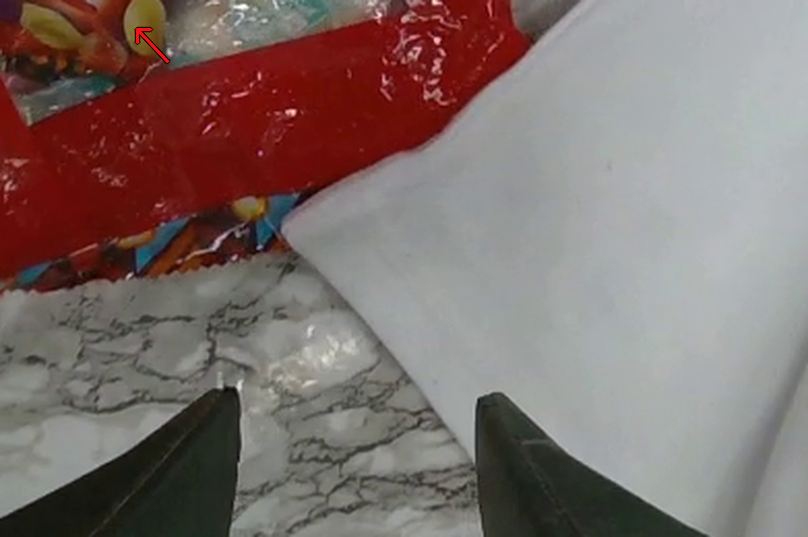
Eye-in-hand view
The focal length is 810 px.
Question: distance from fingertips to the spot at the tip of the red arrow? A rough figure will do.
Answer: About 85 millimeters

